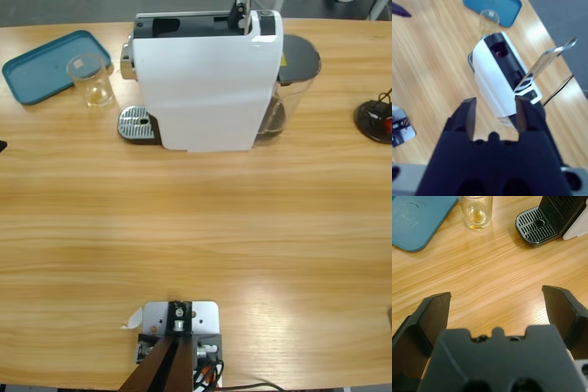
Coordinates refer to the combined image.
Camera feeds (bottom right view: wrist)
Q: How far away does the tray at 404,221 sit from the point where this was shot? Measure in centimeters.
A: The tray at 404,221 sits about 31.7 cm away.
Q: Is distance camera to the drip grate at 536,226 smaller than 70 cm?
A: yes
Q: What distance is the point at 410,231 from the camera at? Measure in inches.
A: That's 12.2 in.
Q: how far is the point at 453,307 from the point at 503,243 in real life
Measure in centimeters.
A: It's about 19.0 cm.
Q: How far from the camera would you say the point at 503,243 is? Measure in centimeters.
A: 30.9 cm from the camera.
